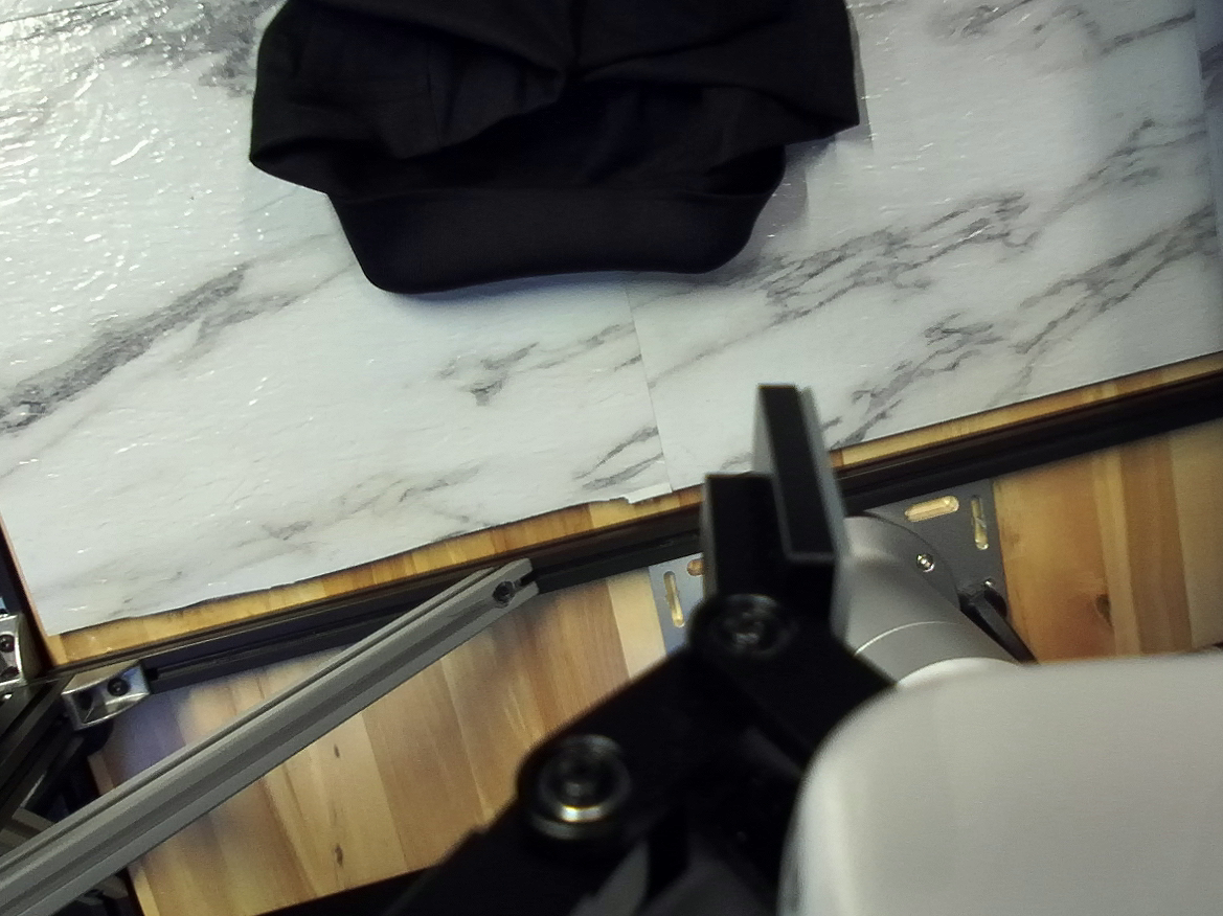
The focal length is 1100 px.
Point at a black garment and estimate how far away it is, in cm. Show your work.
Pixel: (555, 50)
Endpoints: (258, 66), (852, 66)
Size in pixels = 852 - 258 = 594 px
True size ≈ 26.2 cm
Depth = focal length × true size / size in pixels = 1100 × 26.2 / 594 = 48.5 cm
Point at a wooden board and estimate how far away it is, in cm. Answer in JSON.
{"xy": [1190, 536], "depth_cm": 61.1}
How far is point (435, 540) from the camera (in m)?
0.542
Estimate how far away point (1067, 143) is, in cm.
55.2
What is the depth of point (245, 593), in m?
0.532
